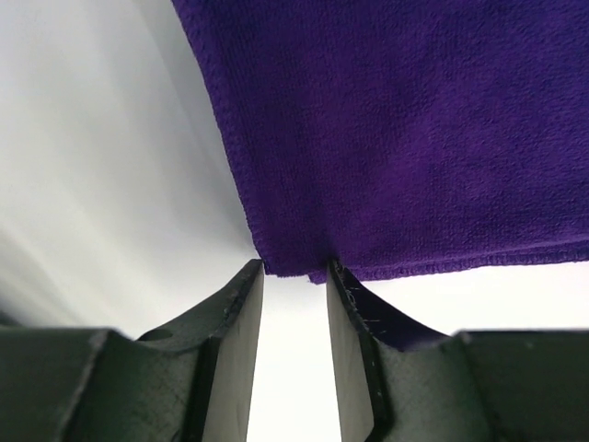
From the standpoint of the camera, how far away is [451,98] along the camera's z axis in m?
0.104

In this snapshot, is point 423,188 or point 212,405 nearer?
point 212,405

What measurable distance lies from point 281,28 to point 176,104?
47 millimetres

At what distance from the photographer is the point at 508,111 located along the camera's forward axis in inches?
4.14

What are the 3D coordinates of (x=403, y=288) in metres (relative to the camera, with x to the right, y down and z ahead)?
(0.048, 0.029, 0.162)

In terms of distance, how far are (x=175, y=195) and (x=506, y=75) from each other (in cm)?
12.0

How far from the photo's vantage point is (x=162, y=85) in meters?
0.121

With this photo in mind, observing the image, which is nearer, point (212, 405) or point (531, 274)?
point (212, 405)

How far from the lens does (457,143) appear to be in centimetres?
11.0

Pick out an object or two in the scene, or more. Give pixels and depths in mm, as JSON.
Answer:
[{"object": "purple towel", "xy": [414, 139], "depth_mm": 110}]

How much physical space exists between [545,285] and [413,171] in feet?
0.310

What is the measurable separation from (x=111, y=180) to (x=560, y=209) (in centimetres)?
16.1

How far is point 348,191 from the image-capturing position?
0.122m

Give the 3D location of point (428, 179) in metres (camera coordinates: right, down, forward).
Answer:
(0.043, -0.015, 0.117)

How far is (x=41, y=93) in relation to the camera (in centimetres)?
12.5

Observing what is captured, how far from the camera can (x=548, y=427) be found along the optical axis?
0.029 meters

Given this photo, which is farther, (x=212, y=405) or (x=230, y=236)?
(x=230, y=236)

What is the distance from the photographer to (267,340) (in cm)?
18.8
